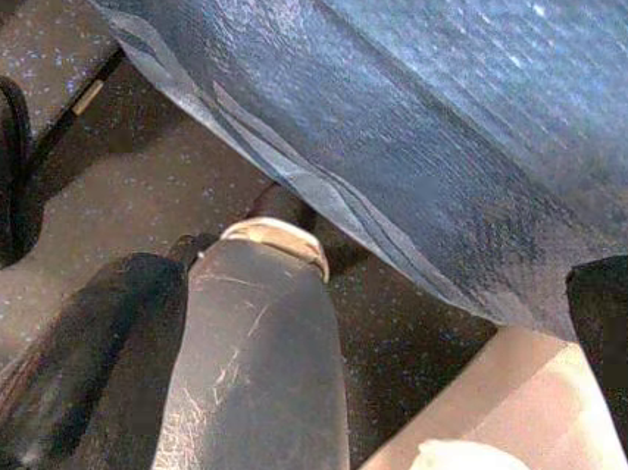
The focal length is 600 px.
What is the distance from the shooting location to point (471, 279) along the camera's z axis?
0.688 ft

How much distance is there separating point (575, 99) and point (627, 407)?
0.153 feet

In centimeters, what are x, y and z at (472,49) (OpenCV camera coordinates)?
(2.6, -3.0, 9.6)

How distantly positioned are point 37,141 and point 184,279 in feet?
1.892

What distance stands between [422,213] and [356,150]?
0.028 m

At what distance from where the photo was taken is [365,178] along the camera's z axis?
0.618ft

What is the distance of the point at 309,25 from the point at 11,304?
2.023 feet

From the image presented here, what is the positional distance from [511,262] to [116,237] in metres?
0.528

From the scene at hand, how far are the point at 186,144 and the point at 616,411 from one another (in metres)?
0.554

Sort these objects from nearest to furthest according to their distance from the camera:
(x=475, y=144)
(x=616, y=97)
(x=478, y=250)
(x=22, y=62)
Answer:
(x=616, y=97) < (x=475, y=144) < (x=478, y=250) < (x=22, y=62)

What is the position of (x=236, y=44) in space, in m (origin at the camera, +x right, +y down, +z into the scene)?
(-0.022, -0.053, 0.164)

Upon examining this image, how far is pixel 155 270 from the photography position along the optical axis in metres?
0.085

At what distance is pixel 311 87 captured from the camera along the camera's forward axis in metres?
0.151

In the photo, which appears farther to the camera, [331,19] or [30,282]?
[30,282]

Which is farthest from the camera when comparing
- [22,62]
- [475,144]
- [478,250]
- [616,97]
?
[22,62]

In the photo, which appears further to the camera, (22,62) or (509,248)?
(22,62)

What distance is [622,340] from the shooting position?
0.086 metres

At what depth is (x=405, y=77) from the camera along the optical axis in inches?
4.61

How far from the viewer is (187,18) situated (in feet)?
0.610

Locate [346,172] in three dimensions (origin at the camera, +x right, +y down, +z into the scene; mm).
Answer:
(11, -21, 203)

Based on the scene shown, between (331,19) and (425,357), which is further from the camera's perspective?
(425,357)

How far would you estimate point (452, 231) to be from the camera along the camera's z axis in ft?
0.566

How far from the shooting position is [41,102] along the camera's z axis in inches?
23.36
